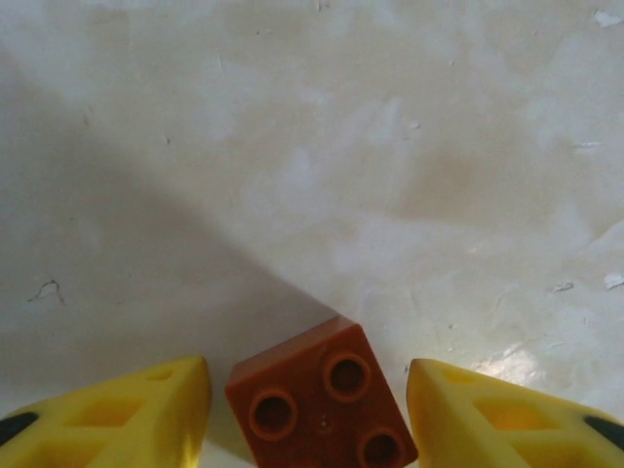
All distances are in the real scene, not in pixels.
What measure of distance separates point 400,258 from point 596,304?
0.06m

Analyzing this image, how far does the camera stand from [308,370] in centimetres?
7.7

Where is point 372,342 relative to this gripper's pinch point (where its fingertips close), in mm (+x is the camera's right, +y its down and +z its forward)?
(17, -7, 7)

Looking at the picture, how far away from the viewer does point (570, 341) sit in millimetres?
106

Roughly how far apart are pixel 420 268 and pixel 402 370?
2.7 cm

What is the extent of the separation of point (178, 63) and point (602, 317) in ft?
0.45

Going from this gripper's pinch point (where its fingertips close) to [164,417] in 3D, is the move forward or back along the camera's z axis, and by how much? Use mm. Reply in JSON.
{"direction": "back", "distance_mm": 29}

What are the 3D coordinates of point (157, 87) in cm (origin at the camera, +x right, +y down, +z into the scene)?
(-4.0, -4.0, 10.2)

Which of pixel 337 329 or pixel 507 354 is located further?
pixel 507 354

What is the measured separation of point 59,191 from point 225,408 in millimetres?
69

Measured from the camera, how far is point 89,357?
0.305 ft

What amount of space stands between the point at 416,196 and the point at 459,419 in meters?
0.06

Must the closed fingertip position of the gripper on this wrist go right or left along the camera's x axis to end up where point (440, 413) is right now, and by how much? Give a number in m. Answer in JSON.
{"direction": "right", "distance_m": 0.025}

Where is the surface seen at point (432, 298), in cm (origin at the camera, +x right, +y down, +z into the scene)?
(3.4, 1.7, 10.3)

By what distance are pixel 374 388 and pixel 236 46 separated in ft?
0.31

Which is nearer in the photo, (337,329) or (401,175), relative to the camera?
(337,329)

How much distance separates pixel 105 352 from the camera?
9.3 cm

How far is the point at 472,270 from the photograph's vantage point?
0.10 meters

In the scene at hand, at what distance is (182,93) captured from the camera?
10.2cm

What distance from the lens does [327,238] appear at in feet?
0.34

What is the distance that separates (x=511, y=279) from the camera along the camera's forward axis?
4.17 inches

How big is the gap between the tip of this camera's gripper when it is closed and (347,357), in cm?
2.1

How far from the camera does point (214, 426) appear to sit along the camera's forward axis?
9.4 cm

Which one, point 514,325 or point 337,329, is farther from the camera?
point 514,325

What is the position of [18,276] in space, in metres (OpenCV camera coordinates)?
(-0.071, 0.010, 0.093)
